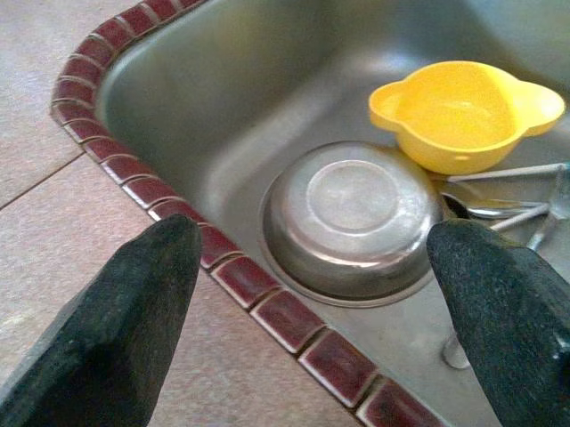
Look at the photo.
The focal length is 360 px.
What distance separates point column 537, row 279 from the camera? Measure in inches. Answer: 2.5 inches
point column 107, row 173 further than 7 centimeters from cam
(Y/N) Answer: Y
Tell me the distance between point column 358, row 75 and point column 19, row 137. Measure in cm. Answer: 30.2 centimeters
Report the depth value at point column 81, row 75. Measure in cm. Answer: 20.0 centimeters
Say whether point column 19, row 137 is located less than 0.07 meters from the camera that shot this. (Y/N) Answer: N
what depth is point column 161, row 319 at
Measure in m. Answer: 0.071 meters
